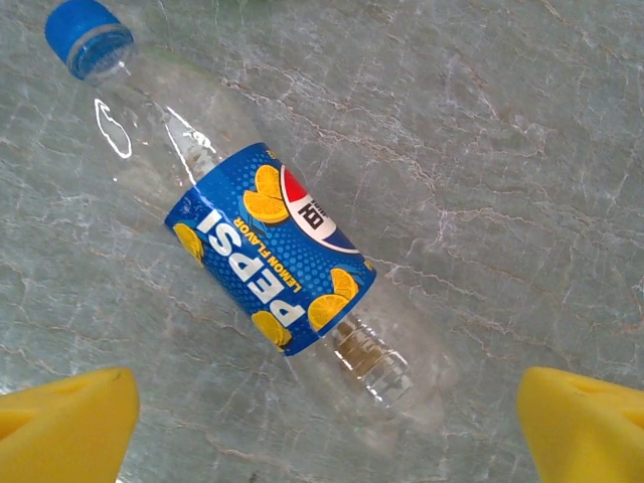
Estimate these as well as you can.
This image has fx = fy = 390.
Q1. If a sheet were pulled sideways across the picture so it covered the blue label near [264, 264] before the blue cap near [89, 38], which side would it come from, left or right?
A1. Right

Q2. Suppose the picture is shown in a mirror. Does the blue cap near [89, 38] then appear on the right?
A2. Yes

